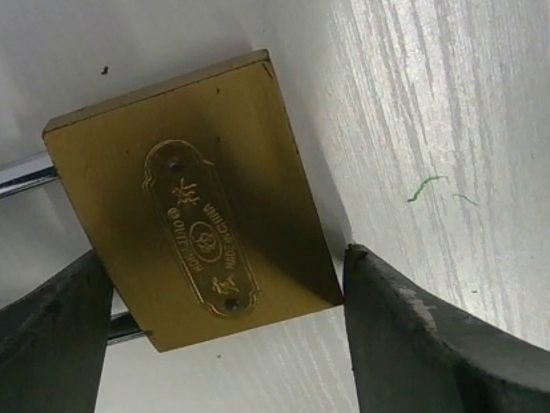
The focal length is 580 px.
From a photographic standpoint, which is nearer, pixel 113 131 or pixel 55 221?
pixel 113 131

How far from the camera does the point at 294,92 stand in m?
0.13

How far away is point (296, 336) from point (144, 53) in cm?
8.9

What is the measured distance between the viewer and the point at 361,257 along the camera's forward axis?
136 millimetres

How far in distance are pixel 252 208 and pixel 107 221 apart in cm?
3.3

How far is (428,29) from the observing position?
0.13m

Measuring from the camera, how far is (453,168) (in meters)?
0.14

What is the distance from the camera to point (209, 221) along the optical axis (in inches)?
5.07

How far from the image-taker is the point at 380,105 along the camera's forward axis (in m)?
0.13

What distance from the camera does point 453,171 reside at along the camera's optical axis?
14.4 centimetres

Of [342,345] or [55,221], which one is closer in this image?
[55,221]

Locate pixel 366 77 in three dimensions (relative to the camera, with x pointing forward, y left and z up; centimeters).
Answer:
(13.0, -2.0, 2.9)

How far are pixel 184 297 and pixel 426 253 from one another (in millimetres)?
65

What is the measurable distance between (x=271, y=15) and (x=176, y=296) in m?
0.07

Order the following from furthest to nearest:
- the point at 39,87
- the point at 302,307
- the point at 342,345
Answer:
1. the point at 342,345
2. the point at 302,307
3. the point at 39,87

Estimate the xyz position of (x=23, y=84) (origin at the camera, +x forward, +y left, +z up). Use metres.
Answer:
(0.123, 0.056, 0.027)

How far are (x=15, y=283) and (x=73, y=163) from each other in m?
0.05

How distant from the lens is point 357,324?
5.12 inches

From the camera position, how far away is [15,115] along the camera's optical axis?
0.13m

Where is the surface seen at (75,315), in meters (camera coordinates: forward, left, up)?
(0.110, 0.039, -0.021)

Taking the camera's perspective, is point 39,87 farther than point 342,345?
No

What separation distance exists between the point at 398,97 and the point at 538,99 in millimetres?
33

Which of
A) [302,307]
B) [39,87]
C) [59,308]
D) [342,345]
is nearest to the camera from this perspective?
[59,308]
